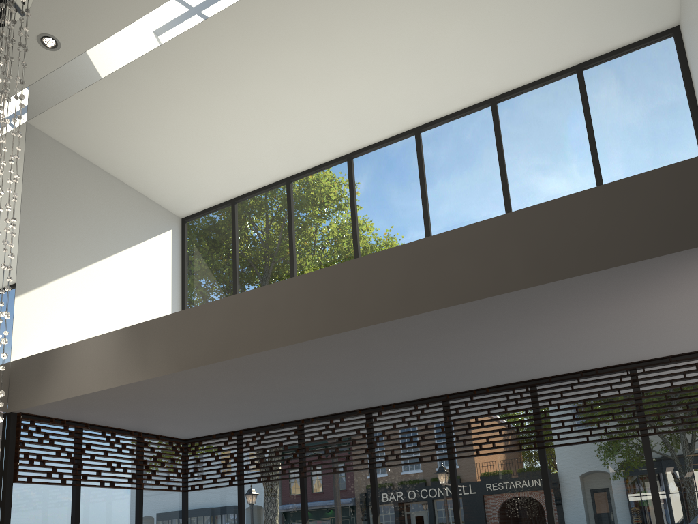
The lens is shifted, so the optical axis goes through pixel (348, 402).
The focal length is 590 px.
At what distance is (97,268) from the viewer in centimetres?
672

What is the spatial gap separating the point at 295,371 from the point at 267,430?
2.21m

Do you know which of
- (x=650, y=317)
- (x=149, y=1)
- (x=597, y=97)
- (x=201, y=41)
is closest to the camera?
(x=650, y=317)

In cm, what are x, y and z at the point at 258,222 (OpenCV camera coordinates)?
(-117, -233, 756)

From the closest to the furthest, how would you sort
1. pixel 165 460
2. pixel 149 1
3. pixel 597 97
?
1. pixel 149 1
2. pixel 597 97
3. pixel 165 460

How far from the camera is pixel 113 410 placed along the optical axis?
5.66 metres

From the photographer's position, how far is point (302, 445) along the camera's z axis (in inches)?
260

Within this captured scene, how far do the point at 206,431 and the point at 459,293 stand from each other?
4264 mm

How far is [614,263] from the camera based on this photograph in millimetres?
3205

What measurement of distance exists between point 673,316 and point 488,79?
11.3ft

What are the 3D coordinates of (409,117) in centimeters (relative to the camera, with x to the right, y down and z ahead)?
(67, -316, 649)

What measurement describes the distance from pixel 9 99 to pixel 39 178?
154 cm

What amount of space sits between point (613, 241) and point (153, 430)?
5.25 m

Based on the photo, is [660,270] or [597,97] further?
[597,97]

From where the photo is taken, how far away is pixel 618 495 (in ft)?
16.7

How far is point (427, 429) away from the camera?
5.93 metres

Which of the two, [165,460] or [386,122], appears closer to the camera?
[386,122]

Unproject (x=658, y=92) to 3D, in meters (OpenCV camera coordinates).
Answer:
(2.91, -2.91, 5.52)

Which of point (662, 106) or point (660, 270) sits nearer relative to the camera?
point (660, 270)

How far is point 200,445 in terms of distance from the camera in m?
7.27

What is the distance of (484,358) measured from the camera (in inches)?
187

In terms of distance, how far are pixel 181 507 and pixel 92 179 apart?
4044mm

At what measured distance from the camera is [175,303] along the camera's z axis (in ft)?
25.6
